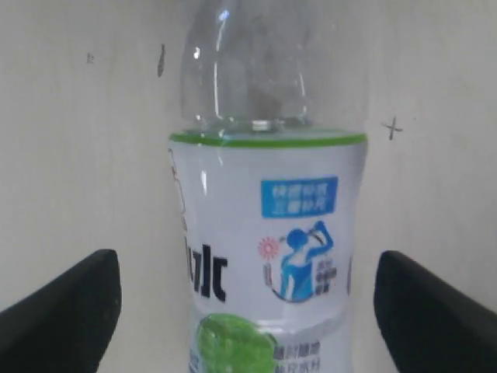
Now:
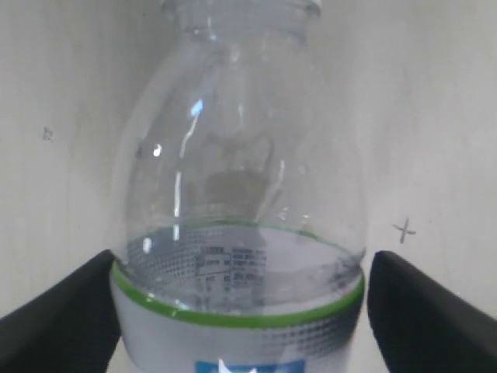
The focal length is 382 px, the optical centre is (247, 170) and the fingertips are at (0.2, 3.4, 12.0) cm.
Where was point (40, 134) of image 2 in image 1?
[84, 58]
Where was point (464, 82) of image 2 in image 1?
out of view
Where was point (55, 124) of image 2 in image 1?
[96, 50]
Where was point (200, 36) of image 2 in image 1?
out of view
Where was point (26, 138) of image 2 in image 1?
[73, 63]
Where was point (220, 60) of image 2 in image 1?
out of view
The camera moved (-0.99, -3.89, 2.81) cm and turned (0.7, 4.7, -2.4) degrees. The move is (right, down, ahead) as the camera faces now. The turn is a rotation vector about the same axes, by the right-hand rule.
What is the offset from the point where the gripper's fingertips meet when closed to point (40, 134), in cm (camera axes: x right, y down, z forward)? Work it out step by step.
In image 1: (84, 58)
Lens distortion: small
With the camera's turn undone = (84, 58) rotated by (-0.7, -4.7, 2.4) degrees = (51, 51)
Shift in y = 51 - 134 = -83 px
Pixels from centre = 51 - 170 = -119 px
Depth = (focal length * move down - pixels from centre * move ahead) / shift = (382 * (-3.89) - (-119) * 2.81) / (-83) = (-1485.98 - (-334.39)) / (-83) = -1151.59 / (-83) = 13.9 cm
Right of the camera = (x - centre x) * depth / focal length = (40 - 247) * 13.9 / 382 = -7.5 cm
Down from the camera = (y - centre y) * depth / focal length = (134 - 170) * 13.9 / 382 = -1.3 cm
From the fingertips = (right, down, depth) - fingertips = (-7.5, -1.3, 13.9) - (0.2, 3.4, 12.0) = (-7.7, -4.7, 1.9) cm
Would closing now pinch that exact spot? no
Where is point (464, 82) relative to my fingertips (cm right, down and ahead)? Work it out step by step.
In image 1: out of view, so can't triangulate
Depth by eye ~ 14.6 cm
Right of the camera = (x - centre x) * depth / focal length = (464 - 247) * 14.6 / 382 = 8.3 cm
Down from the camera = (y - centre y) * depth / focal length = (82 - 170) * 14.6 / 382 = -3.4 cm
From the fingertips = (right, down, depth) - fingertips = (8.3, -3.4, 14.6) - (0.2, 3.4, 12.0) = (8.1, -6.8, 2.6) cm
Would closing now pinch that exact spot? no
